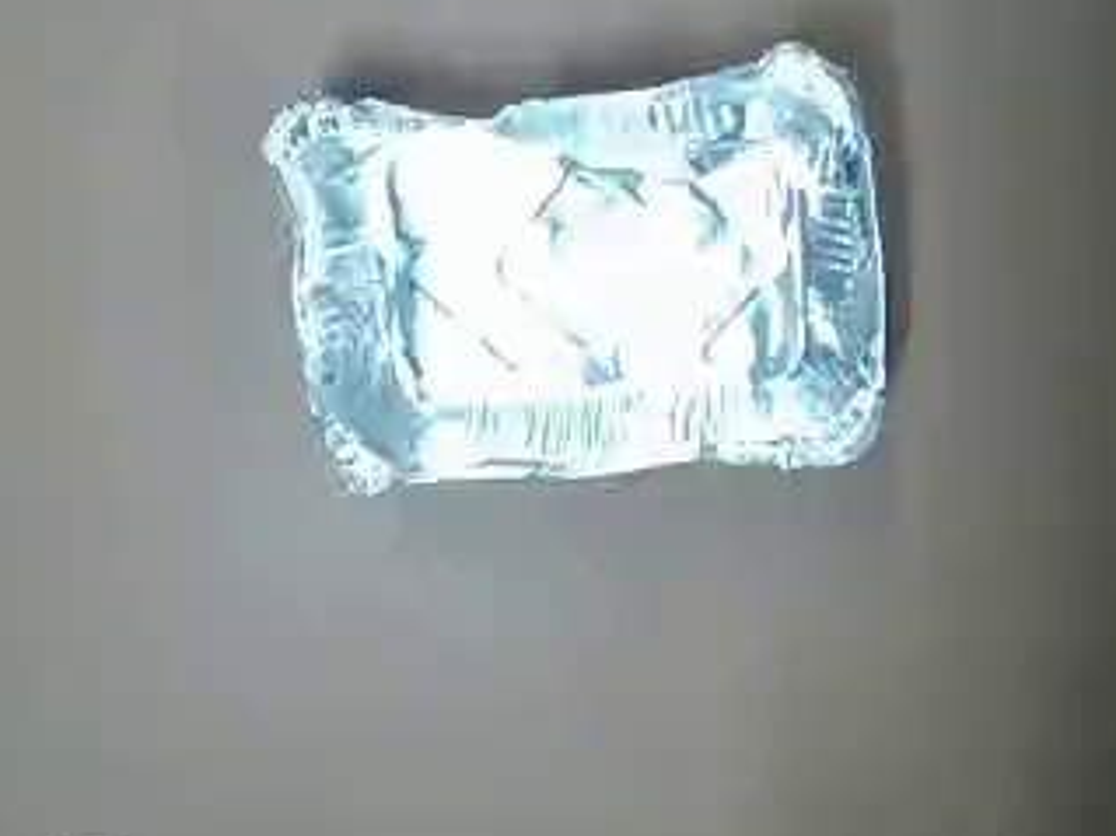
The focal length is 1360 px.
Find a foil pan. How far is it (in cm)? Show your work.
Location: (617, 281)
Edges: (295, 309), (879, 247)
Span in pixels = sqrt((879 - 295)^2 + (309 - 247)^2) = 587 px
Physical span ≈ 23.0 cm
Depth = focal length * physical span / span in pixels = 1360 * 23.0 / 587 = 53.3 cm
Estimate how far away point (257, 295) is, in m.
0.574
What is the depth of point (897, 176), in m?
0.537
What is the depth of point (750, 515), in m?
0.581
